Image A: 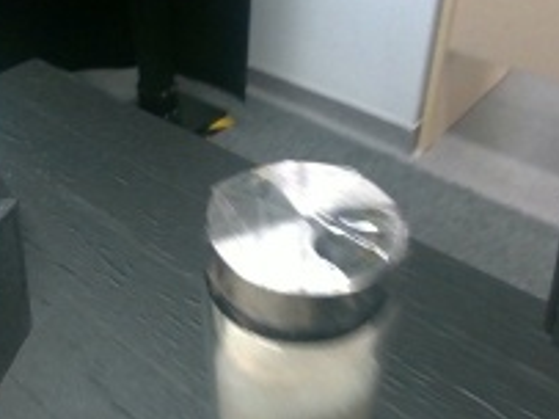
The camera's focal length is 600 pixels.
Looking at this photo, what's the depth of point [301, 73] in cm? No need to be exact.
roughly 201 centimeters
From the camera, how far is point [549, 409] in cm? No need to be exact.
roughly 33 centimeters
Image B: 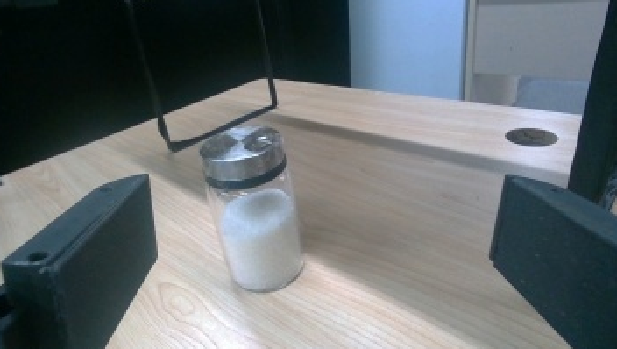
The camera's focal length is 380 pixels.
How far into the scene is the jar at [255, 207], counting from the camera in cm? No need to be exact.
roughly 29 centimeters
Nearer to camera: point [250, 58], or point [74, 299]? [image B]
point [74, 299]
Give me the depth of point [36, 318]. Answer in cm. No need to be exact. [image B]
roughly 6 centimeters
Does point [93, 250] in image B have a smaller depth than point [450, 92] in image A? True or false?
true
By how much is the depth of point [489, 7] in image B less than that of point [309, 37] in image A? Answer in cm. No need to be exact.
40 centimeters
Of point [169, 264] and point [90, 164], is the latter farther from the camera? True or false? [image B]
true
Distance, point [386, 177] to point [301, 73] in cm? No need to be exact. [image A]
roughly 46 centimeters
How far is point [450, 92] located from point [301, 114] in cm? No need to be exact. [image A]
roughly 52 centimeters
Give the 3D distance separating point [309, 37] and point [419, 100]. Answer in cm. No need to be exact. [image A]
roughly 41 centimeters
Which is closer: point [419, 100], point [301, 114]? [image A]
point [419, 100]
